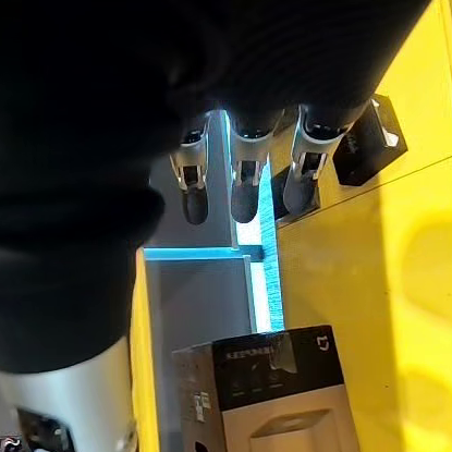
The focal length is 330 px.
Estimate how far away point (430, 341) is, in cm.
45.9
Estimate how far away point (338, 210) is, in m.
0.589
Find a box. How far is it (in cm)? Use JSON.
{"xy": [270, 437], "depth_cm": 54.3}
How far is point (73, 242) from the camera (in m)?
0.062
